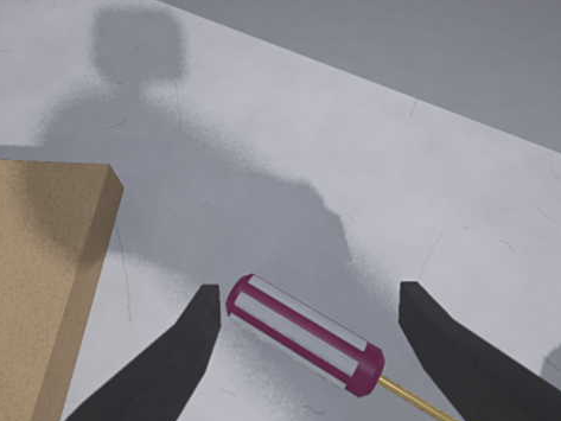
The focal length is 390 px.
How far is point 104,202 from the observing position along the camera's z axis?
0.633ft

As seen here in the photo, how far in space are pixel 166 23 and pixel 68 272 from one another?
19.9 cm

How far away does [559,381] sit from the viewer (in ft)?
0.57

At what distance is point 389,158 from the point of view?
23.0 centimetres

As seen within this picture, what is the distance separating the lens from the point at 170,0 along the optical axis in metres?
1.37

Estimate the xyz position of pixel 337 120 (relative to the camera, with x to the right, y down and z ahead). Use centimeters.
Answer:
(3.6, -5.6, 24.3)

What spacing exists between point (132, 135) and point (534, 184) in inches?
9.29

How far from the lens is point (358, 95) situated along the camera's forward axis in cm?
25.4

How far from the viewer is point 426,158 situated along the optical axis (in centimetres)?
23.0

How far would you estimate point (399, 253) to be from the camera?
0.20 metres

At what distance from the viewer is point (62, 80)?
0.834ft

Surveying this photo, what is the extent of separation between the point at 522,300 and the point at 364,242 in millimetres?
80

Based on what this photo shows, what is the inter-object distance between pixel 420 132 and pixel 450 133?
0.73 inches

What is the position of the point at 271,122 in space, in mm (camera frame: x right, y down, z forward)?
(-5, -54, 241)
